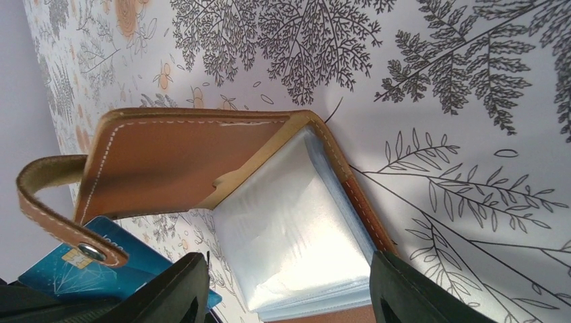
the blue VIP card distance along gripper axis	2.7 cm
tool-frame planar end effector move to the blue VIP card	left: 11.0 cm and down: 3.7 cm
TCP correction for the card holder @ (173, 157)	left: 4.2 cm and up: 3.0 cm
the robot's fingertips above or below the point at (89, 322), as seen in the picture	above
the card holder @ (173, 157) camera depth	10.1 cm
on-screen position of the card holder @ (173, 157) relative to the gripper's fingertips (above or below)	above
